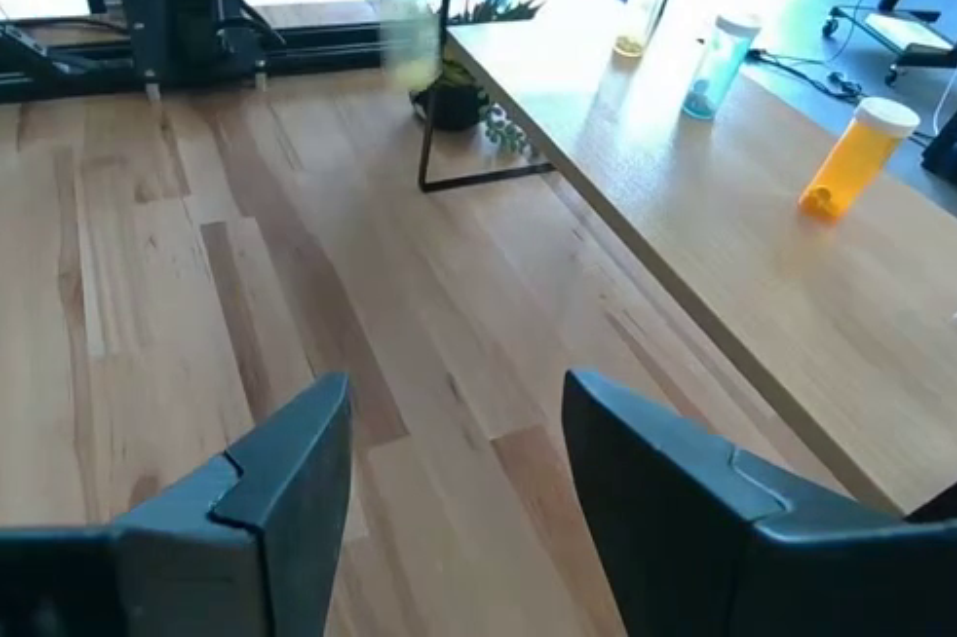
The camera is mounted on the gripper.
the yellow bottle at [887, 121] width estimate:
2.5 cm
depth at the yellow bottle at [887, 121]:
29.7 cm
